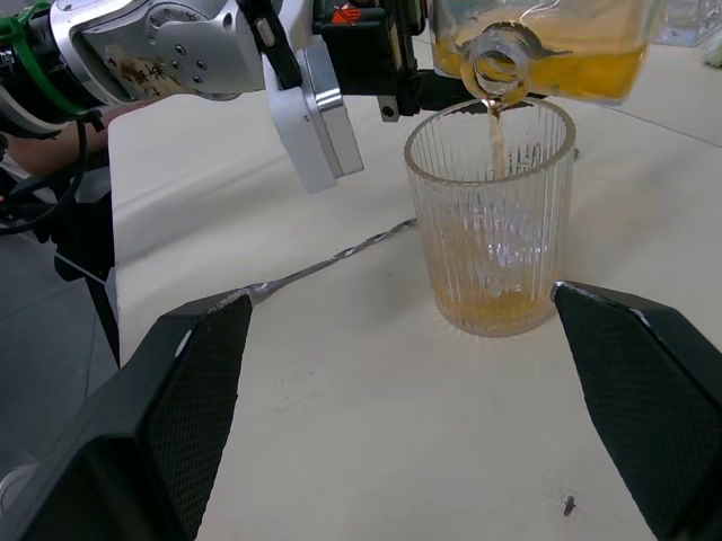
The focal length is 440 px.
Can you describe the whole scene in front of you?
A robot arm reaches over a pale table while an amber liquid is poured from a clear container into a ribbed glass. A twisted metal utensil lies on the table next to the glass. Two dark gripper fingers frame the bottom of the view.
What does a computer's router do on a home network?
A router passes data between the devices on the home network and the internet.
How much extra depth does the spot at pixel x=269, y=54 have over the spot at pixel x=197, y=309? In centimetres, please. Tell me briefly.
8.3 cm behind.
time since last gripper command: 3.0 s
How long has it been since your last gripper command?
3.0 seconds
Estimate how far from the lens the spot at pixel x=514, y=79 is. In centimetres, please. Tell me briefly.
Close to 18.8 cm.
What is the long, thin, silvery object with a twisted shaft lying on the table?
It looks like a metal stirring spoon with a twisted handle.
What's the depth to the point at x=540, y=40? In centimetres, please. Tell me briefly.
Estimated at 17.4 cm.
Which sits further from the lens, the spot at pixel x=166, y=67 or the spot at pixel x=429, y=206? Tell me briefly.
Probably the spot at pixel x=166, y=67.
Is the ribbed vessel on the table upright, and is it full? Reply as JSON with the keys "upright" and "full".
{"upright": true, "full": false}
